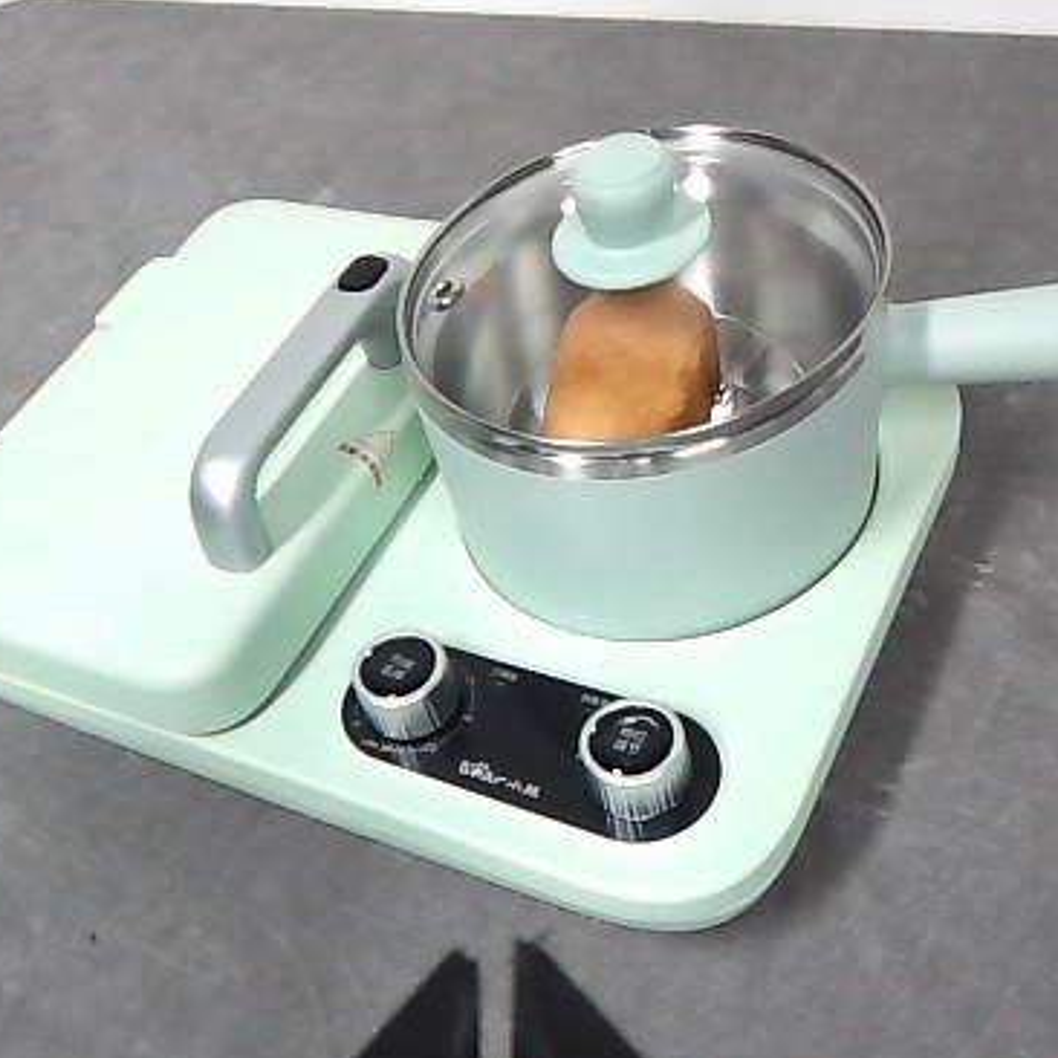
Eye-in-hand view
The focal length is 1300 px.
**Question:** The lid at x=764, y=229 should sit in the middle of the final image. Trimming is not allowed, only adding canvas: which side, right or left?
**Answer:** right

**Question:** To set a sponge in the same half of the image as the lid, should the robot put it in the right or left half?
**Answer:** right

